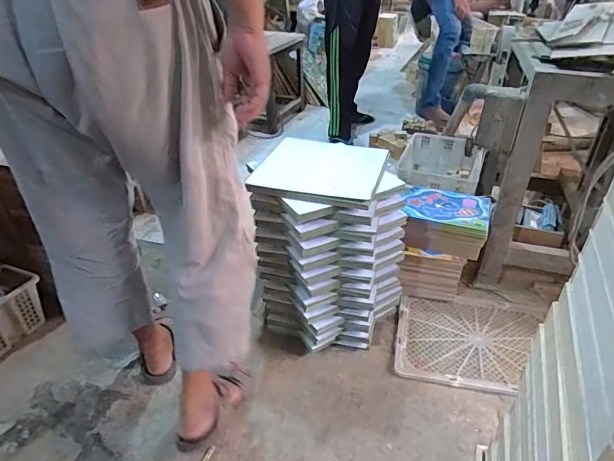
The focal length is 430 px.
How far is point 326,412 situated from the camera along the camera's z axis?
1.065 m

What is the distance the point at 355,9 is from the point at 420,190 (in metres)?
1.229

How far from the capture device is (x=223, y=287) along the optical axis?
0.893 metres

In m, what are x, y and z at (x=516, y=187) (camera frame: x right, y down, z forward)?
(0.608, -0.123, 1.203)

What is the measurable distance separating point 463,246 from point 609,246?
0.913 meters

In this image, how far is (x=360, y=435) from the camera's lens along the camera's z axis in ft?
3.309

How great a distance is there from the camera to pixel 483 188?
1785 mm

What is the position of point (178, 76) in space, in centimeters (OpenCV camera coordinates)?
(-19.9, -24.0, 69.1)

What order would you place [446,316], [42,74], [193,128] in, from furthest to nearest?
[446,316] > [193,128] > [42,74]

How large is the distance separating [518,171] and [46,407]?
4.549 ft

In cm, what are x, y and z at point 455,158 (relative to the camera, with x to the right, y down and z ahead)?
(76.4, -36.6, 215.4)

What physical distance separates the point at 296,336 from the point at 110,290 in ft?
1.661

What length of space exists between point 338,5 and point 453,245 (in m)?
1.461

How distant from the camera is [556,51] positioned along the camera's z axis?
3.526ft

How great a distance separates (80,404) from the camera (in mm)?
1106

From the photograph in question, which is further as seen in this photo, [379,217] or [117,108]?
[379,217]

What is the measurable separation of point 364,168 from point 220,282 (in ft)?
1.571

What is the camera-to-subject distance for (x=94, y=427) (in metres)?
1.054

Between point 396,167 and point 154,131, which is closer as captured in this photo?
point 154,131

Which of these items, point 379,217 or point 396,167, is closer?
point 379,217

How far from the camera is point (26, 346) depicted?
1.275 metres

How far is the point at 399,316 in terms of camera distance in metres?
1.326

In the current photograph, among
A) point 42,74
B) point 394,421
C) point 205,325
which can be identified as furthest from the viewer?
point 394,421
